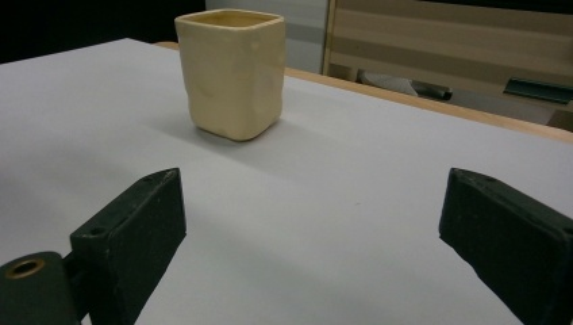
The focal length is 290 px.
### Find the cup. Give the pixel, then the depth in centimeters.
(231, 71), 25.3cm

